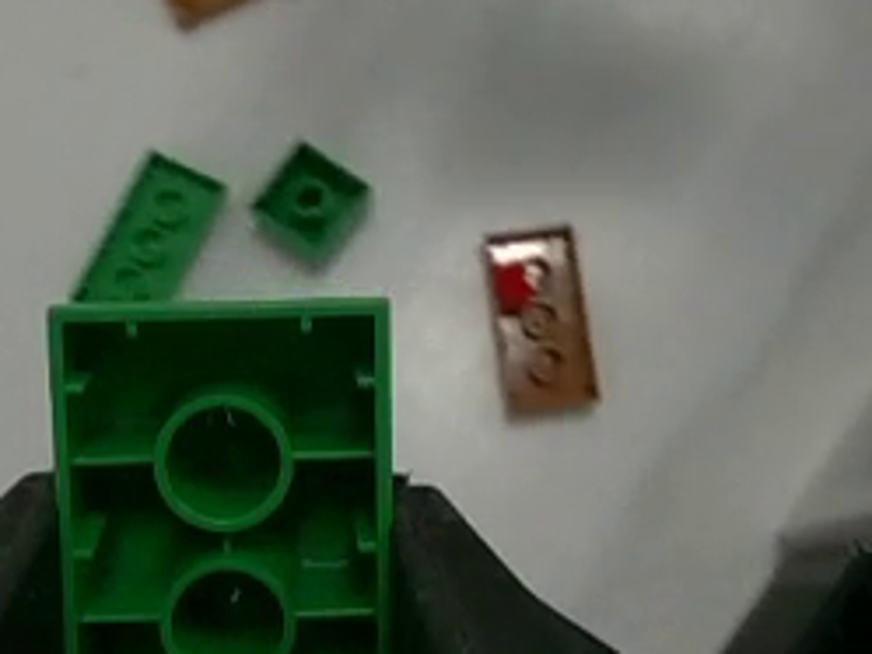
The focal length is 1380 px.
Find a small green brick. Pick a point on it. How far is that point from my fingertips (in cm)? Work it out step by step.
Where the fingertips would meet: at (234, 514), depth ≈ 14.9 cm
Small green brick: at (309, 204), depth ≈ 48.9 cm
Forward = object depth − fingertip depth = 48.9 − 14.9 = 34.0 cm
Right of the fingertips ≈ 1.1 cm
Down from the fingertips ≈ -6.8 cm
Distance = √(forward² + right² + down²) = √(34.0² + 1.1² + (-6.8)²) = 34.7 cm
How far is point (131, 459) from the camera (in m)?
0.133
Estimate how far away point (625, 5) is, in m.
0.504
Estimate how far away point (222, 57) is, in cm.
51.4
